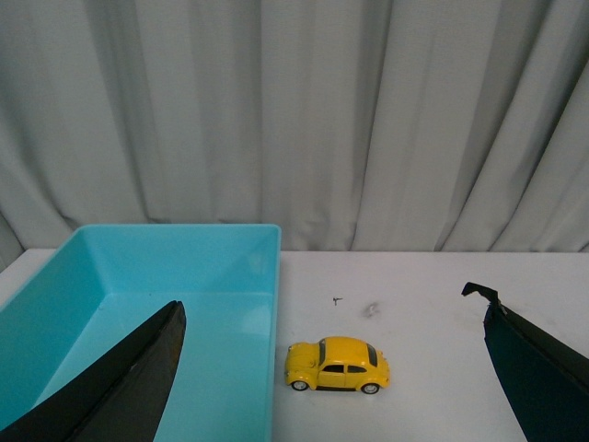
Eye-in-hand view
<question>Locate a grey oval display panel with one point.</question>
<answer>not visible</answer>
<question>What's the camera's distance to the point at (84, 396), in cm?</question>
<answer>6.5 cm</answer>
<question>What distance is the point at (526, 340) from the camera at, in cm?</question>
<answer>8.2 cm</answer>
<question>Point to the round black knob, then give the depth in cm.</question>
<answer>round black knob not found</answer>
